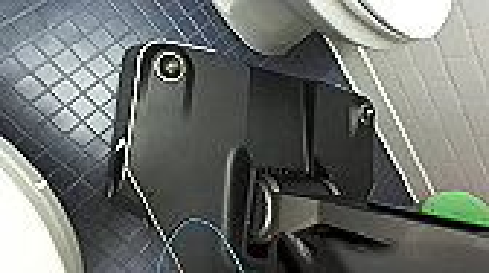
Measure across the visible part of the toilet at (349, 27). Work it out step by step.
Physical size ≈ 54.8 cm
Edges: (231, 27), (440, 27)
Size in pixels = 440 − 231 = 209 px
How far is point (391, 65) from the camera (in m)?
0.944
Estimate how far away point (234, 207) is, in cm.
50.3
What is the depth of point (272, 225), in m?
0.452
